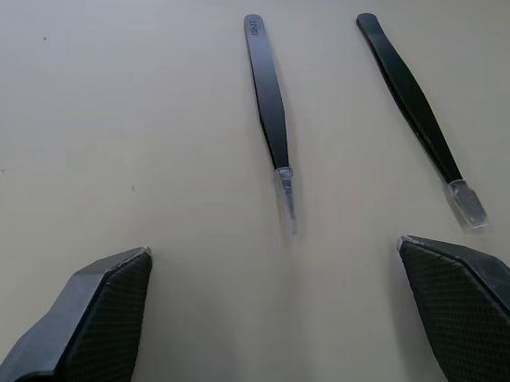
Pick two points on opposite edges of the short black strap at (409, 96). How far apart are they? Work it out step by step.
True span ≈ 1.0 cm
Endpoints: (397, 103), (421, 90)
Apparent span = sqrt((421 - 397)^2 + (103 - 90)^2) = 27 px
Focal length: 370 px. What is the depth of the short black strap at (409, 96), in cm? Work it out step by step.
Distance = focal length * true span / apparent span = 370 * 1.0 / 27 = 13.7 cm
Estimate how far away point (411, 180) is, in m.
0.12
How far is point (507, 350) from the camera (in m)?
0.06
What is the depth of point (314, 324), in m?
0.10
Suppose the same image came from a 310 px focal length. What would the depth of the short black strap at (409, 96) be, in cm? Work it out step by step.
Distance = focal length * true span / apparent span = 310 * 1.0 / 27 = 11.5 cm
